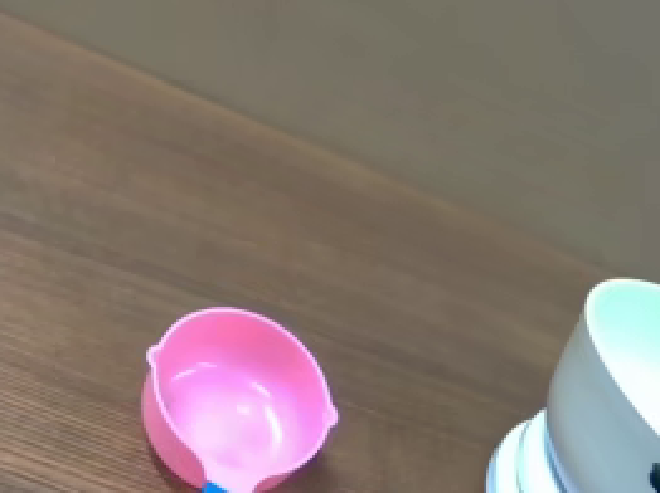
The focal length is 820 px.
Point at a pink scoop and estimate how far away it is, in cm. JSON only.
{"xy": [238, 413], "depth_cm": 33.8}
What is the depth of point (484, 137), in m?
0.631
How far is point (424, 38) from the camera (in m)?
0.595
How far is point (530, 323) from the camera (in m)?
0.538
